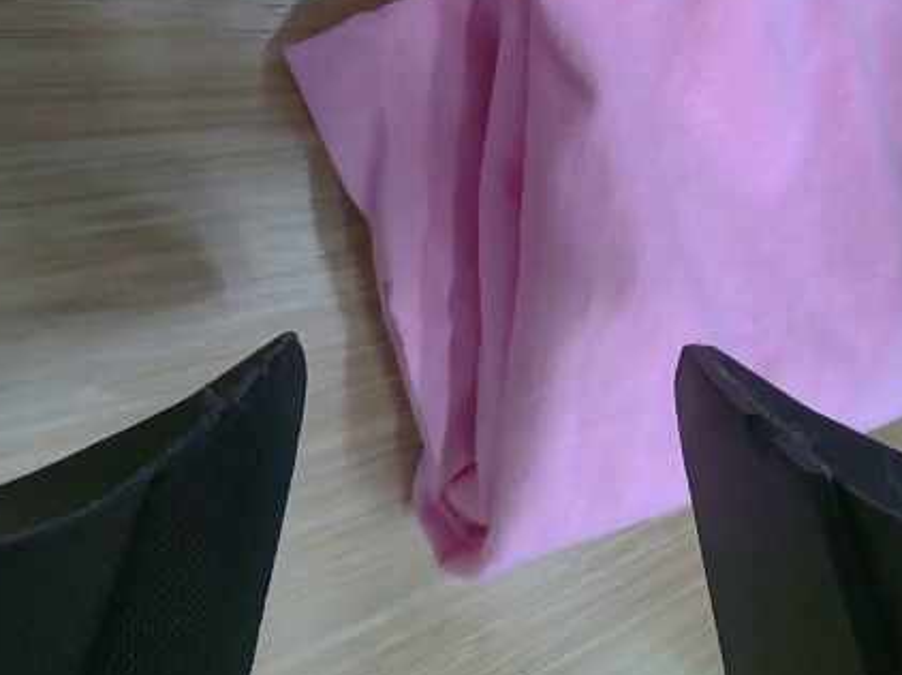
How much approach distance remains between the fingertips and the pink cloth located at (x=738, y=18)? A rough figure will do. For the fingertips to be even with the pink cloth, the arm must advance 0.06 meters.
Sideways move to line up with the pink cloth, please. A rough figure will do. The left/right displacement of the pink cloth relative to the tool tip is 0.05 meters right.
